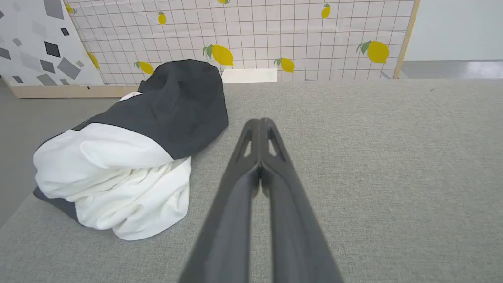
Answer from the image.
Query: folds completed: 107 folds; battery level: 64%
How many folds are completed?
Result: 107 folds
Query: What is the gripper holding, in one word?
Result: nothing
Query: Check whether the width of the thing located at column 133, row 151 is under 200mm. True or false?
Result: true
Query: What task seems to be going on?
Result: handling or folding cloth
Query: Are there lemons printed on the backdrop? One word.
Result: yes
